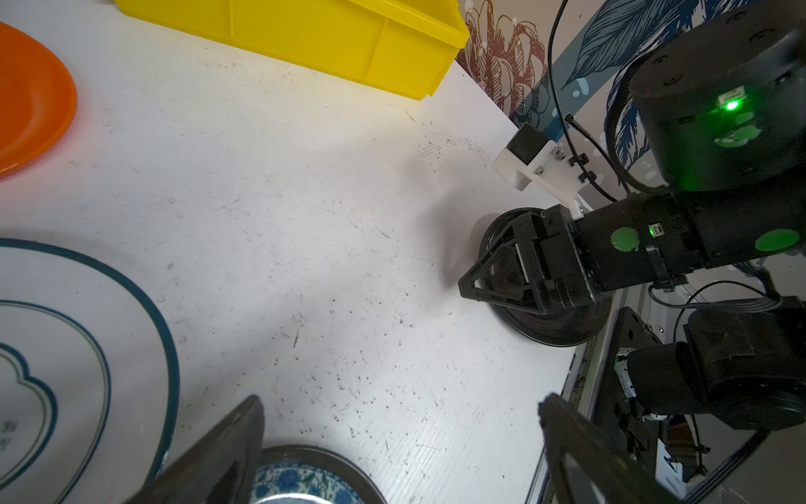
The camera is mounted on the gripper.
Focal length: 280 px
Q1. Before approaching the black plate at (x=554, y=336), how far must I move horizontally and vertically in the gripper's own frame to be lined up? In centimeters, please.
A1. Right 16.4 centimeters, down 12.8 centimeters

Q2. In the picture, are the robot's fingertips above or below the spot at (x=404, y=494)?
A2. Above

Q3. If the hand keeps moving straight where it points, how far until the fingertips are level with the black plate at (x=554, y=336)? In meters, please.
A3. 0.166 meters

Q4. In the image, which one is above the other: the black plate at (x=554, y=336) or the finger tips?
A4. The black plate at (x=554, y=336)

